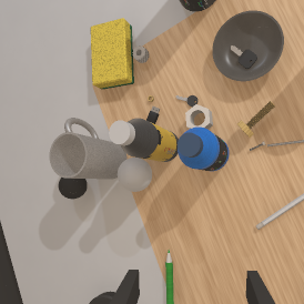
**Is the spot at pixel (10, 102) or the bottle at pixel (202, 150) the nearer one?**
The bottle at pixel (202, 150) is closest.

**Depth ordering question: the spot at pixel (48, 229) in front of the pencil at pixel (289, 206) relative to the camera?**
Nope.

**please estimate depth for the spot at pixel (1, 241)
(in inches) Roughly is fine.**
It's roughly 26 inches from the lens.

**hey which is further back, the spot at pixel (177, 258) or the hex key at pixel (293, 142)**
It would be the spot at pixel (177, 258).

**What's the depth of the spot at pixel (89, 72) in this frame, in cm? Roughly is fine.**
58 centimetres from the camera.

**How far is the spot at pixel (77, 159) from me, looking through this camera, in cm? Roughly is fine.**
Its depth is about 50 centimetres.

